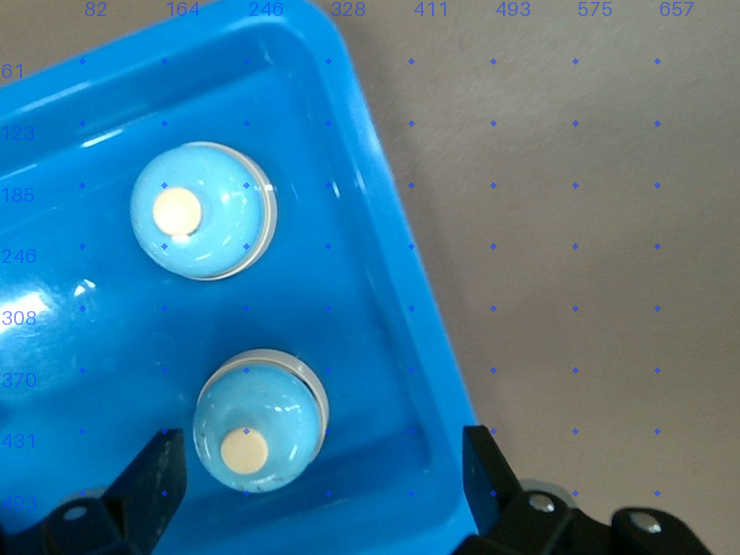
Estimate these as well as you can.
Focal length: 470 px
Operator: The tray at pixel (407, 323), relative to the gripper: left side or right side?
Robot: Right
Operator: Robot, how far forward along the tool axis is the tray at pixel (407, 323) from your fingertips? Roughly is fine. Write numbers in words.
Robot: Forty-six millimetres
